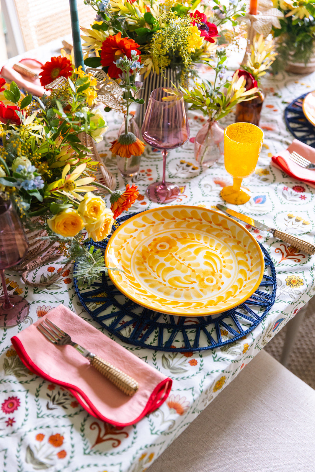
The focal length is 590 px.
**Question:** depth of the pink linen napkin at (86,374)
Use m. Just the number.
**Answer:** 0.925

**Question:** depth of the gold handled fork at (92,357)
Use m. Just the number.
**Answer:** 0.928

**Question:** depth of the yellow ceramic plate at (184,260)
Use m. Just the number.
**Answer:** 1.103

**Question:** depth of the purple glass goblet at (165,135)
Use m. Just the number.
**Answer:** 1.149

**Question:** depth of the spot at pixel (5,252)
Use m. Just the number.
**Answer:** 0.916

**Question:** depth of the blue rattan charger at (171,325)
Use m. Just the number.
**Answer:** 0.998

